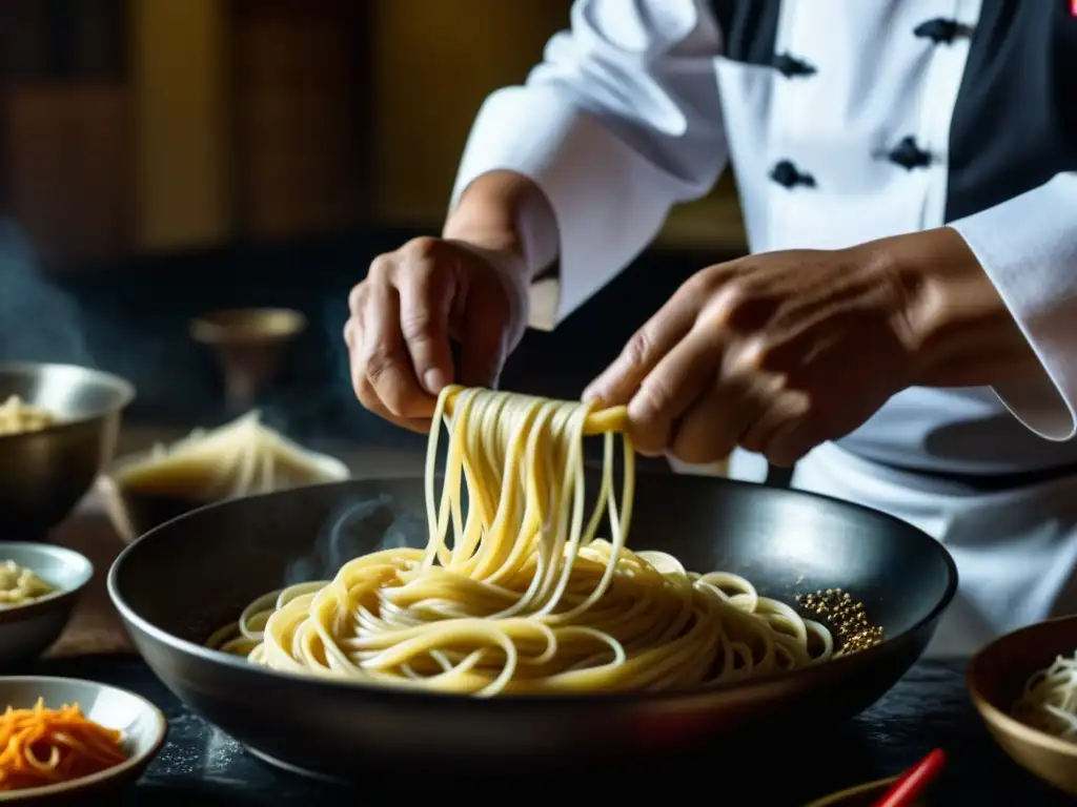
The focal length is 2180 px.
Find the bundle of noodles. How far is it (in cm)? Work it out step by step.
Position in the image: (526, 581)
Edge pixels: (216, 633), (827, 628)
Size in the image = √((827 - 216)² + (633 - 628)²) = 611 px
Physical size ≈ 26.2 cm
Distance = focal length × physical size / size in the image = 2180 × 26.2 / 611 = 93.5 cm
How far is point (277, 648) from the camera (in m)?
0.898
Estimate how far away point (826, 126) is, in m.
1.161
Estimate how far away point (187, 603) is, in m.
0.944
